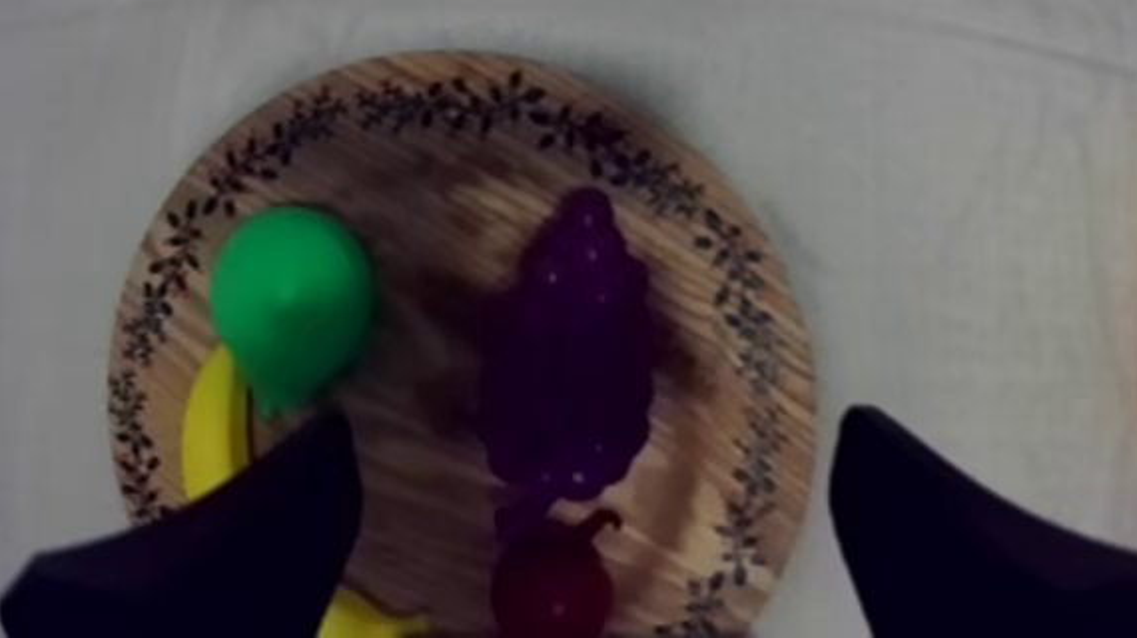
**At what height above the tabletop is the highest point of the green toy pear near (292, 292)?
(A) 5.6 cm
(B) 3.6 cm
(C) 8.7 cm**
A

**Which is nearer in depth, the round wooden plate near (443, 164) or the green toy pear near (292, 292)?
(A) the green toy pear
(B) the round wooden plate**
A

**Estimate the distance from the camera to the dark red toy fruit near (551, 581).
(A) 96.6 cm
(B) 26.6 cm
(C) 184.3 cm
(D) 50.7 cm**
B

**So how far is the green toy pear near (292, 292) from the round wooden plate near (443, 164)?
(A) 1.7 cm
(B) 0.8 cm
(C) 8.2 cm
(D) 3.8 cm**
C

